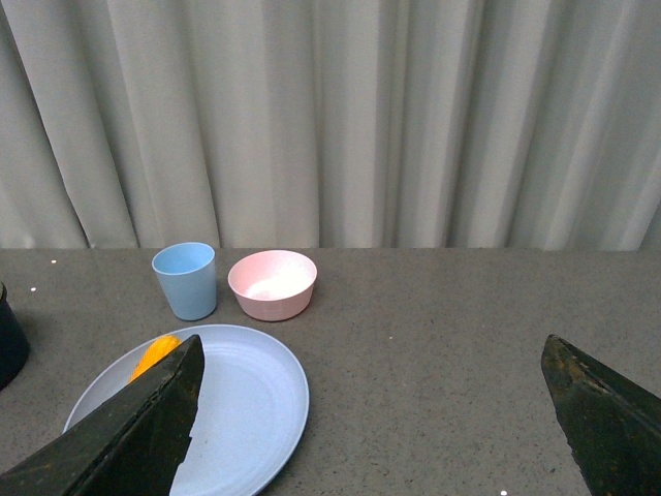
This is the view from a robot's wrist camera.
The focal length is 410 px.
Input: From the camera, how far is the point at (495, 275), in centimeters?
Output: 63.7cm
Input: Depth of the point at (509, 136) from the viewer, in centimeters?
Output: 61.9cm
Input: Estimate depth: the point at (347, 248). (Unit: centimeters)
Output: 71.3cm
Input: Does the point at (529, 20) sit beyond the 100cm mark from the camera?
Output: Nope
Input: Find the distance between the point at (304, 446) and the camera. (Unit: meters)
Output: 0.384m
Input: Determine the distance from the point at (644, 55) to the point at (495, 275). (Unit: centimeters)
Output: 36.2cm
